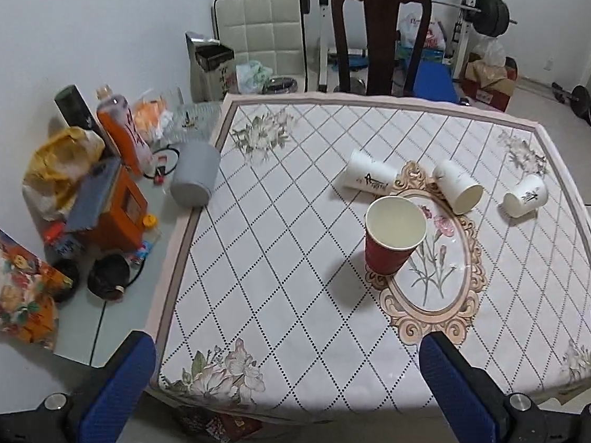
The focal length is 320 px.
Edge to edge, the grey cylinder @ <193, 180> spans 79 millimeters.
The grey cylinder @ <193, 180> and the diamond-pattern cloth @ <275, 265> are 210 millimeters apart.
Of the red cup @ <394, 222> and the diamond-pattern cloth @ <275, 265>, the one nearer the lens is the red cup.
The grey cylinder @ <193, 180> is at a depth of 552 millimeters.
